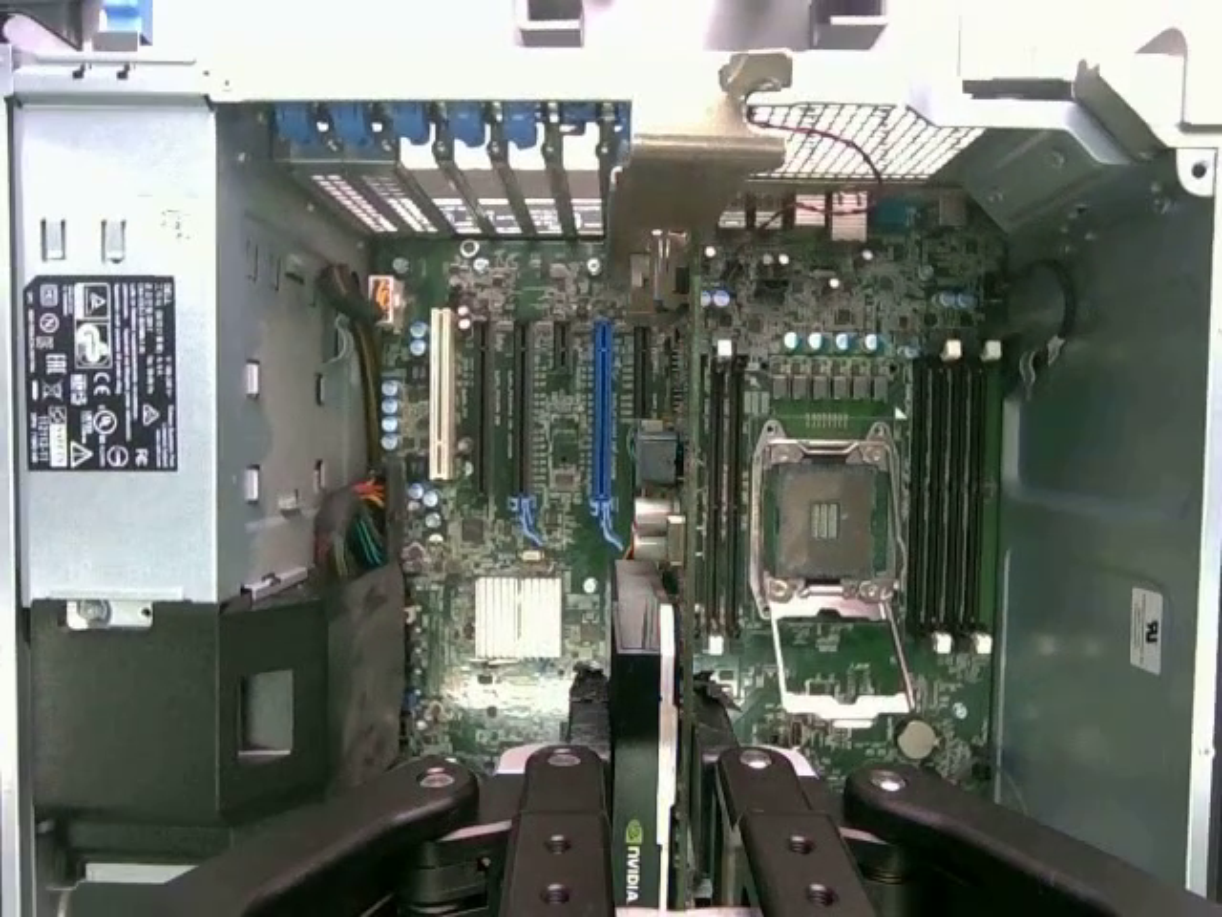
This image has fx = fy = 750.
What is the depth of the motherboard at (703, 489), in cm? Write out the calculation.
Real size ≈ 30.4 cm
Edges: (408, 485), (998, 493)
Apparent size = √((998 − 408)² + (493 − 485)²) = 590 px
Distance = focal length × real size ÷ apparent size = 750 × 30.4 ÷ 590 = 38.6 cm
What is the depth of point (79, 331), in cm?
24.4
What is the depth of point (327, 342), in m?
0.340
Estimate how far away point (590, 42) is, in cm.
39.6
